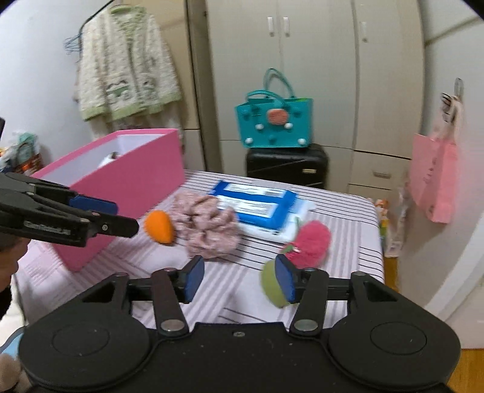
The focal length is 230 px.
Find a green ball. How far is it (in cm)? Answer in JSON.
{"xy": [269, 284], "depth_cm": 20.9}
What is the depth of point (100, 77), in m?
0.78
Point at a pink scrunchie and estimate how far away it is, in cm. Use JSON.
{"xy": [209, 230], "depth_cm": 24.6}
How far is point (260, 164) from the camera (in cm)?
95.3
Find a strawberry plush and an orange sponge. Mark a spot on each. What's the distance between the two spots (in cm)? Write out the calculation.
Strawberry plush: pixel (309, 243), depth ≈ 21.8 cm
Orange sponge: pixel (159, 227), depth ≈ 28.5 cm
Difference in the image plane ≈ 17.6 cm
Depth difference = 28.5 - 21.8 = 6.7 cm
Distance = sqrt(difference in the image plane^2 + depth difference^2) = sqrt(17.6^2 + 6.7^2) = 18.8 cm
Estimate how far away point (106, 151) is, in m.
0.46
